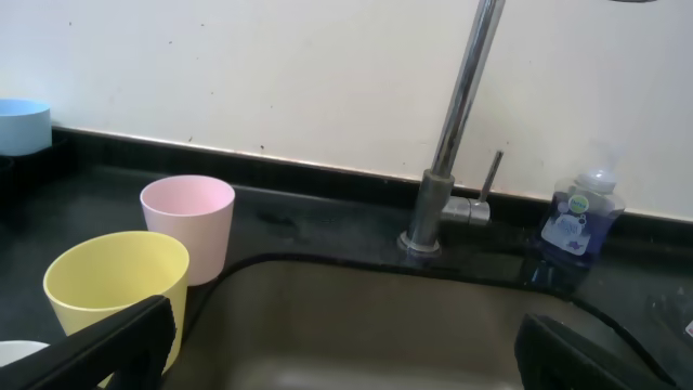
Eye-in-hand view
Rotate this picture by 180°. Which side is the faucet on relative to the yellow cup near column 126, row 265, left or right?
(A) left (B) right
A
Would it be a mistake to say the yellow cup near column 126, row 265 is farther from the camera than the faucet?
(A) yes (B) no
A
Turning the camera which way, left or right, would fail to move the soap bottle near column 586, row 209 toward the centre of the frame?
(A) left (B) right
A
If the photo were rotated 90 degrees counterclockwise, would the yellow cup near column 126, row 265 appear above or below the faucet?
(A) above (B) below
B
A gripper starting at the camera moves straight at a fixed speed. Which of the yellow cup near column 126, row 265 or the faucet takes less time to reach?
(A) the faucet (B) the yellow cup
B
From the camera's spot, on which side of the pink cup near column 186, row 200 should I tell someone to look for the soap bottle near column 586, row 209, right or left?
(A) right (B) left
A
